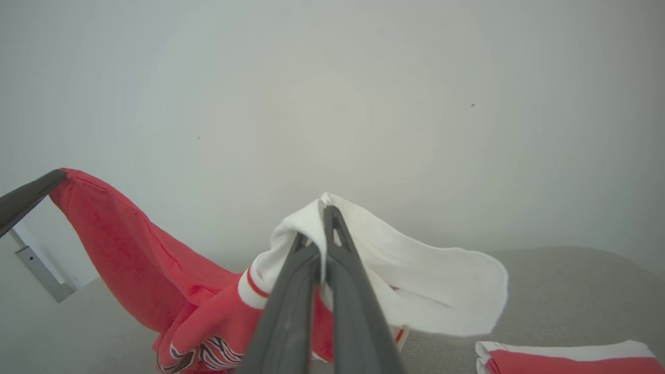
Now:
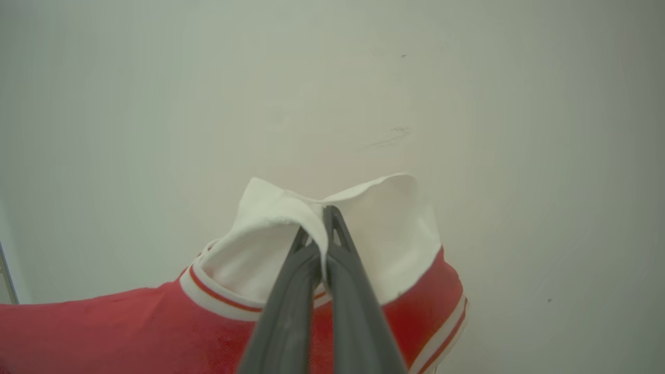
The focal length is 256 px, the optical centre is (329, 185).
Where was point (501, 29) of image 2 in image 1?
out of view
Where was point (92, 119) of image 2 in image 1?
out of view
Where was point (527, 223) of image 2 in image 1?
[448, 26]
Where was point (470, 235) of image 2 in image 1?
[402, 38]
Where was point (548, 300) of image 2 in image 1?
[452, 96]
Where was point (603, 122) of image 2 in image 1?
out of view
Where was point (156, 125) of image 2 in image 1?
out of view
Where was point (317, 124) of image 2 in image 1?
out of view
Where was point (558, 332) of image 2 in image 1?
[455, 122]
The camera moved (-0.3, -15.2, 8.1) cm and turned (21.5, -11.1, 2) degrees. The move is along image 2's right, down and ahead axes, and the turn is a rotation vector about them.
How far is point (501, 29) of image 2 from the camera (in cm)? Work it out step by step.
In image 1: out of view, so can't triangulate
Depth ≈ 33.7 cm
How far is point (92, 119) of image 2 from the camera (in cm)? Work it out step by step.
In image 1: out of view, so can't triangulate
Depth ≈ 39.6 cm
